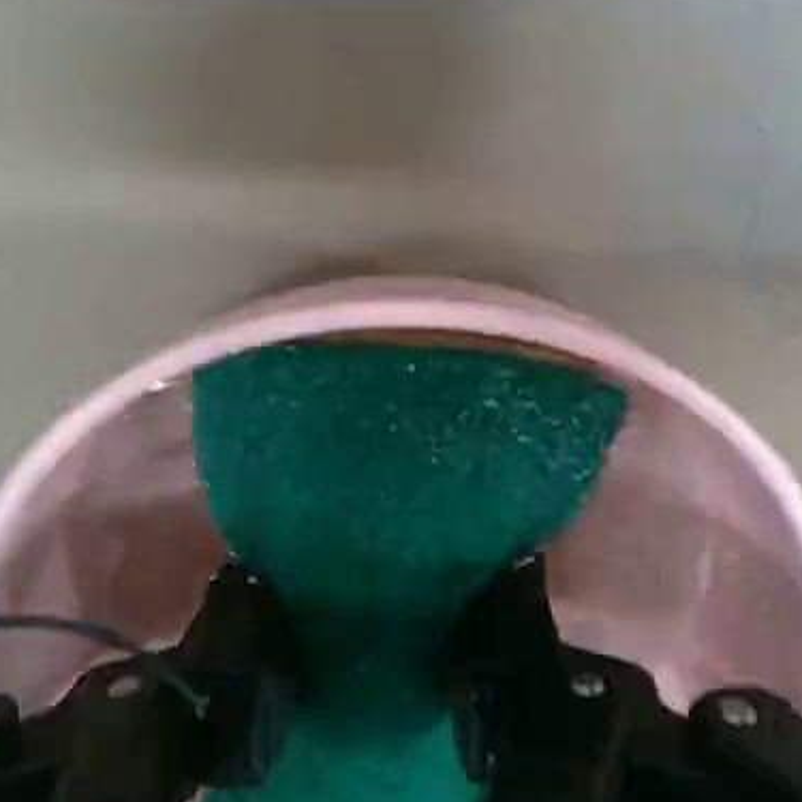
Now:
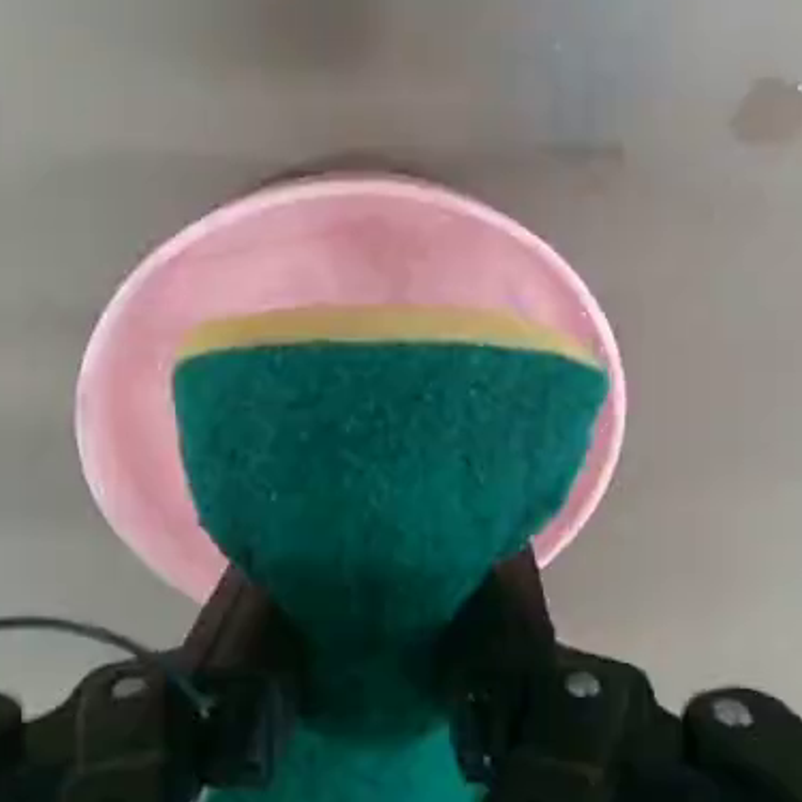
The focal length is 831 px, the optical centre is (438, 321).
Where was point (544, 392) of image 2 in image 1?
moved
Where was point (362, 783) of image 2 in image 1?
moved
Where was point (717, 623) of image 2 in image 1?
out of view
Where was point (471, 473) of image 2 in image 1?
moved
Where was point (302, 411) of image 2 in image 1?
moved
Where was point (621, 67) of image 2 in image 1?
out of view
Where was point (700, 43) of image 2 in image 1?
out of view
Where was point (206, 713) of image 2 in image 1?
on the gripper
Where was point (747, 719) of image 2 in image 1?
on the gripper
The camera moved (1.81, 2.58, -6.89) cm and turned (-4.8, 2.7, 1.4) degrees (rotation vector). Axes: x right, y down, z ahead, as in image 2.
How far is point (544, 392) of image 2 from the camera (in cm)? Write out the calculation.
Match in image 1: it moved, so can't triangulate
Depth ~ 12.5 cm
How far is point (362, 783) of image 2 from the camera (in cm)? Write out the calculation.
Match in image 1: it moved, so can't triangulate
Depth ~ 12.5 cm
